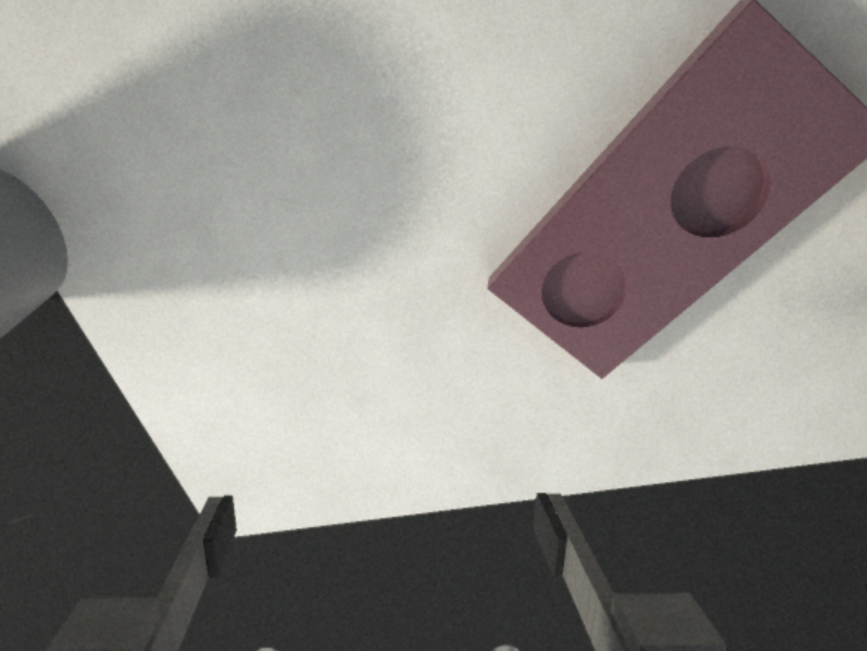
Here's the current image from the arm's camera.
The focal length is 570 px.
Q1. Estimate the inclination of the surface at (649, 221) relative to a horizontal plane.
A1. 0 deg.

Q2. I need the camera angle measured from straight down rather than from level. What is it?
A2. 26 deg.

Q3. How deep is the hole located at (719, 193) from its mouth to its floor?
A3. 0.005 m.

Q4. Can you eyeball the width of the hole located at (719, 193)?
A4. 0.023 m.

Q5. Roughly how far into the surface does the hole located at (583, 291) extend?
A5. 0.004 m.

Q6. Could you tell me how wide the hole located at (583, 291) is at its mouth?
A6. 0.024 m.

